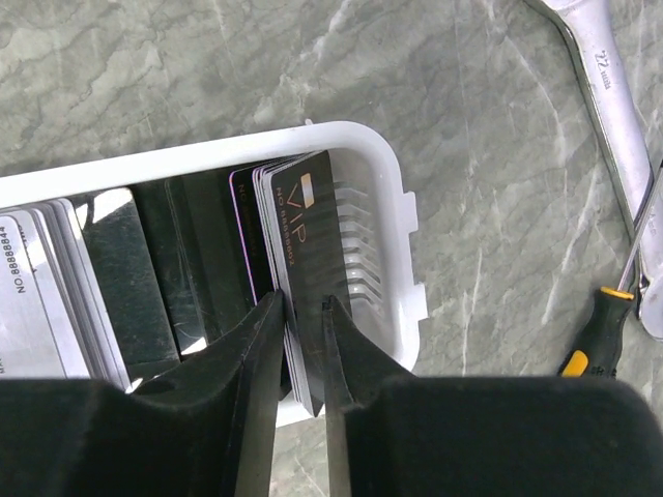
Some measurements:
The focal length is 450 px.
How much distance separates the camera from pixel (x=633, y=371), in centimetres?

About 25.8 cm.

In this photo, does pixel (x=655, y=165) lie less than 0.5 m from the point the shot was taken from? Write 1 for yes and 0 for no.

1

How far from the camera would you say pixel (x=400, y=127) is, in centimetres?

About 19.5 cm.

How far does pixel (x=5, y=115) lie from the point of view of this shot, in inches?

About 6.4 in.

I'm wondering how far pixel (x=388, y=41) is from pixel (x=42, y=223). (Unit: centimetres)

About 15.0 cm.

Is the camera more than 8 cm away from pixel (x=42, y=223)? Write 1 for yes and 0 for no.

1

